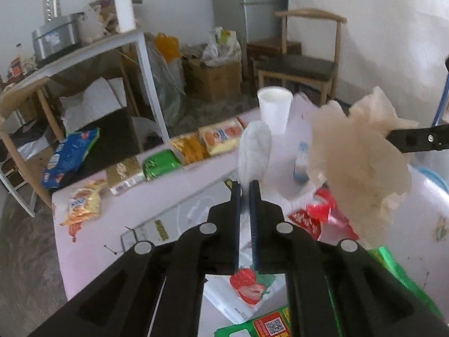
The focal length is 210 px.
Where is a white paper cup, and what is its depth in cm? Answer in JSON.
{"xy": [274, 99], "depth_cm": 42.3}
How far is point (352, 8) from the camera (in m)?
1.07
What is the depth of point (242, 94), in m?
1.69
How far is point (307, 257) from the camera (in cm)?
6.1
